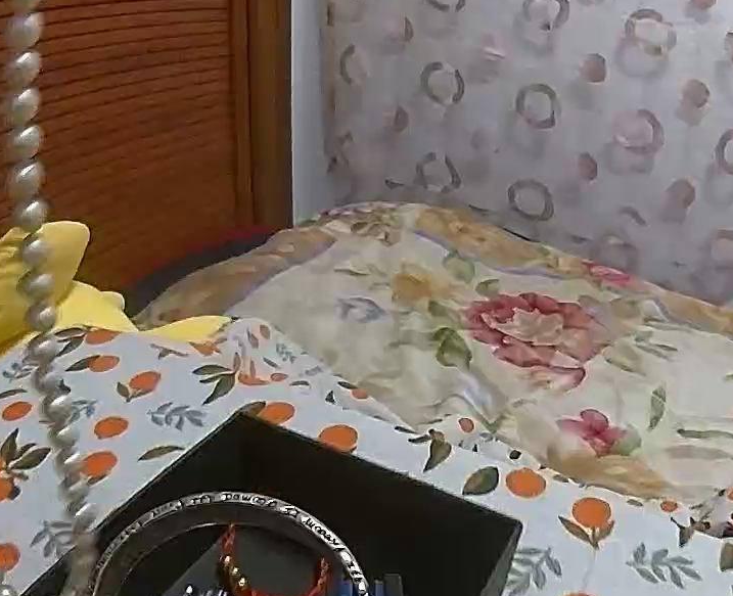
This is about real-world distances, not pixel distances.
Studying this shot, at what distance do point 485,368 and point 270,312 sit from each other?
1.121 ft

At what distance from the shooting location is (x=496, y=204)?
6.892 feet

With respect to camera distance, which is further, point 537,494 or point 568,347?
point 568,347

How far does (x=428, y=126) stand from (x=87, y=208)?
1.386 m

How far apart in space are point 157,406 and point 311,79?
2048 mm

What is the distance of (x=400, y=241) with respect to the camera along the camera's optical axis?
4.266ft

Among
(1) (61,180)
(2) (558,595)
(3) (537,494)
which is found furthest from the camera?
(1) (61,180)

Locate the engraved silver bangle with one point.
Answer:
(122, 589)

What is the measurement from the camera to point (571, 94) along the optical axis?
1.849m

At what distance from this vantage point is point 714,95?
1632 millimetres

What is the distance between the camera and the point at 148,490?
0.718 ft

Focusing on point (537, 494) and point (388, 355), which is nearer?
point (537, 494)

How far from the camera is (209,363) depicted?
1.328 feet

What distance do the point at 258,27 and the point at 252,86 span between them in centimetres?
13.4

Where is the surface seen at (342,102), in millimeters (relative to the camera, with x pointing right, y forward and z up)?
(-83, 2225, 717)

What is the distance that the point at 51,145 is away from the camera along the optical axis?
2.898ft

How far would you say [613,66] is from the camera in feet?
5.758

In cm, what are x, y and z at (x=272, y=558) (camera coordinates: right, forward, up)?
(-4.1, 25.5, -11.2)
